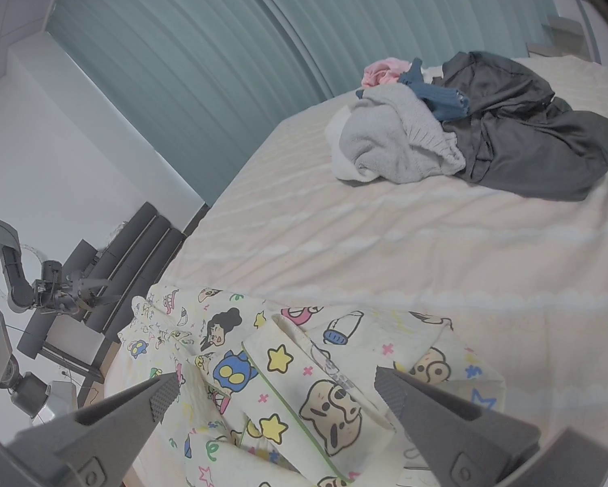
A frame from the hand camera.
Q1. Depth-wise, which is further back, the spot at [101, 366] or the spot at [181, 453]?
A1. the spot at [101, 366]

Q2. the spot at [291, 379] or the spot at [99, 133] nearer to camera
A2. the spot at [291, 379]

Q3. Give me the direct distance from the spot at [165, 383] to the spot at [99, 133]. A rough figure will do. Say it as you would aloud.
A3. eighty-nine inches

